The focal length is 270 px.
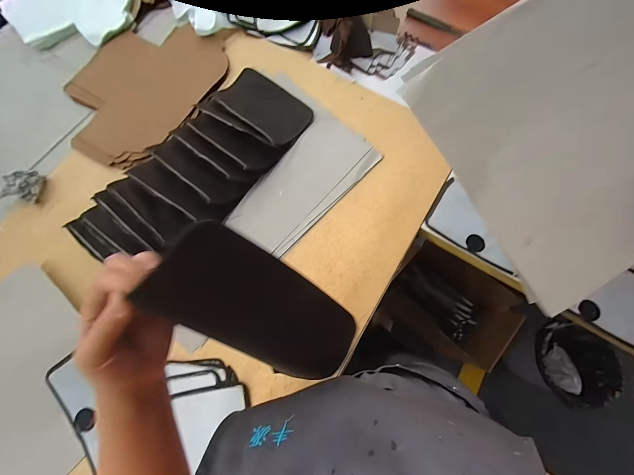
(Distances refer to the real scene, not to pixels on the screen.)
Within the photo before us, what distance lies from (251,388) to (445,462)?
40.1 centimetres

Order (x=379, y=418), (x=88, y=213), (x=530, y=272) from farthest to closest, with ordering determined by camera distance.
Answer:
(x=88, y=213)
(x=530, y=272)
(x=379, y=418)

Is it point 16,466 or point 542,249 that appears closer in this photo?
point 542,249

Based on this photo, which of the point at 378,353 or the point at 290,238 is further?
the point at 378,353

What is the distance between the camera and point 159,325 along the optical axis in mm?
239

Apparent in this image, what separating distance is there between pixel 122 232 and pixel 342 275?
445 mm

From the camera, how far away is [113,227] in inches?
21.33

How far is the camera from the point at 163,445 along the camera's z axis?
10.75 inches

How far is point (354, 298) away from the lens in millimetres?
539

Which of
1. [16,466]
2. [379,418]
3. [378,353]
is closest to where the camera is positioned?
[379,418]

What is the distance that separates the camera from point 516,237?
0.364 m

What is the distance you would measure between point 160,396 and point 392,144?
0.614 meters

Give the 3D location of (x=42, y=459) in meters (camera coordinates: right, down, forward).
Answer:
(-0.682, 0.552, 0.681)

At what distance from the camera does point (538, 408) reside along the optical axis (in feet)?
2.843

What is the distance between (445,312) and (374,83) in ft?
2.934

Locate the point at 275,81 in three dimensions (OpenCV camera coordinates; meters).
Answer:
(-0.100, -0.375, 0.659)

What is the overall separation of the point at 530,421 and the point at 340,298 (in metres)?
0.852

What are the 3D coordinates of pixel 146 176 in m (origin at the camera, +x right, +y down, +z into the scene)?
(-0.352, -0.126, 0.564)

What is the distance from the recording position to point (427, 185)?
59.5cm

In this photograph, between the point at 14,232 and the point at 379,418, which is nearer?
the point at 379,418

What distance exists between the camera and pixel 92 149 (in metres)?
0.600

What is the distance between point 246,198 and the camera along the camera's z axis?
0.601 m

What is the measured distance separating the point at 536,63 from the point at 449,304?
92.1cm
